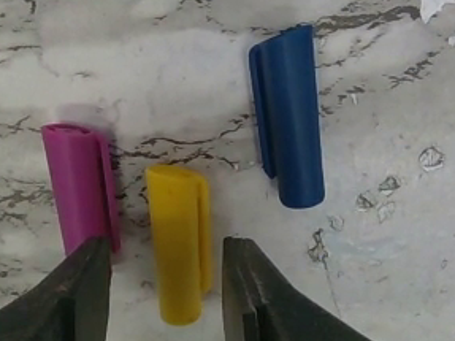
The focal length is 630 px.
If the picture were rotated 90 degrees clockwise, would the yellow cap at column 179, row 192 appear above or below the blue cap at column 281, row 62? above
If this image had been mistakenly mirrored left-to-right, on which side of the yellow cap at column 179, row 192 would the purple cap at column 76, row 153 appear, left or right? right
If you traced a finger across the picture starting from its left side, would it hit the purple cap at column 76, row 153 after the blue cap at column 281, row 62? no
